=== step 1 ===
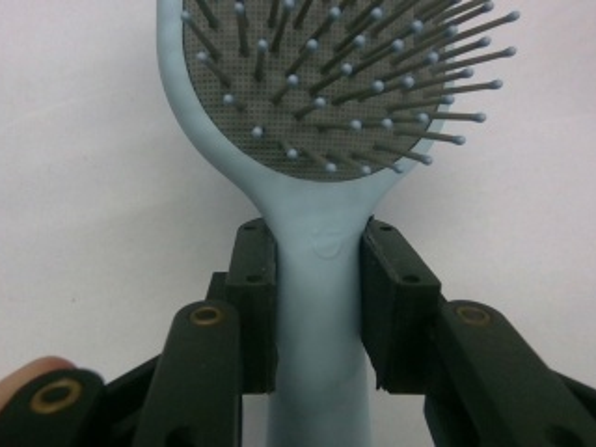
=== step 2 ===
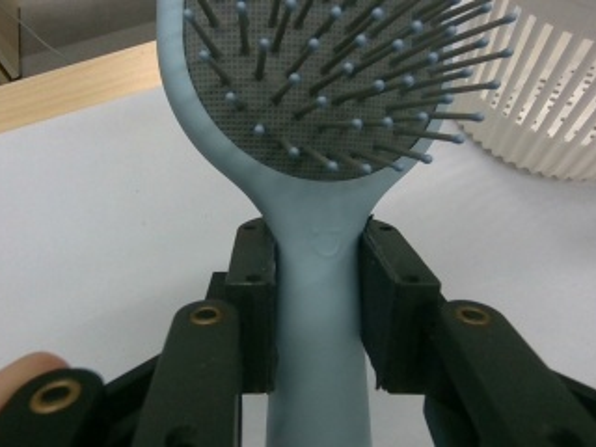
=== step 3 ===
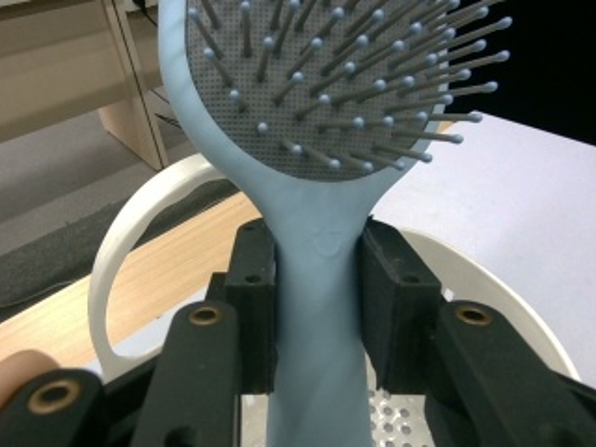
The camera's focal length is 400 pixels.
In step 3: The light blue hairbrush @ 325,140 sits 8.8 cm from the camera.
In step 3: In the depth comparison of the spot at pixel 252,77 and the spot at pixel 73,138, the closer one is the spot at pixel 252,77.
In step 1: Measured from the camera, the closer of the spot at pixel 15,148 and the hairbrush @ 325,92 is the hairbrush @ 325,92.
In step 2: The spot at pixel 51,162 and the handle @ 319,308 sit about 23.7 cm from each other.
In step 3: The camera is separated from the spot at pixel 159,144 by 162.7 cm.
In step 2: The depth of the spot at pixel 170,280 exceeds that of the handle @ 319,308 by 11.2 cm.
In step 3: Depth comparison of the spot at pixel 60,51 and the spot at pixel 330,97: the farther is the spot at pixel 60,51.
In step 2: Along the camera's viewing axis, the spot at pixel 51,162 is 25.1 cm out.
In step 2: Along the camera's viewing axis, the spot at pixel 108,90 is 32.6 cm out.
